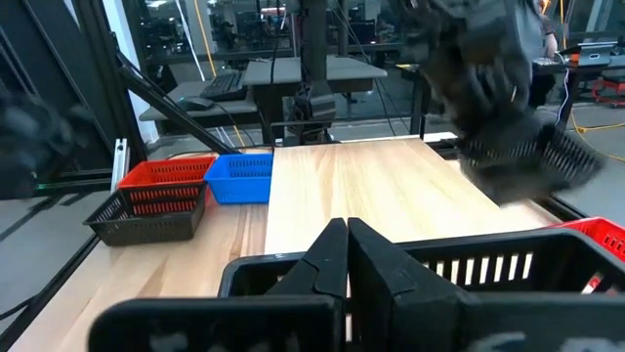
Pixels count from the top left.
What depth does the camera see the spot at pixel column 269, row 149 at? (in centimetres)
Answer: 83.3
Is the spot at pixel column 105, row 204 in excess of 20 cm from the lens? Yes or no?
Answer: yes
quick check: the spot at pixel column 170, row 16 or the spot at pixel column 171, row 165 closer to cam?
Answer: spot at pixel column 171, row 165
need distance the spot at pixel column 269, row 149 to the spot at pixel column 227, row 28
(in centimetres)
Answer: 295.2
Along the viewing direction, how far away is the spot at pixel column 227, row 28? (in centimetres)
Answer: 327.0
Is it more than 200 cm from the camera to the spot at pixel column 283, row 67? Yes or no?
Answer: no
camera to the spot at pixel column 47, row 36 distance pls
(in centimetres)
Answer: 227.4
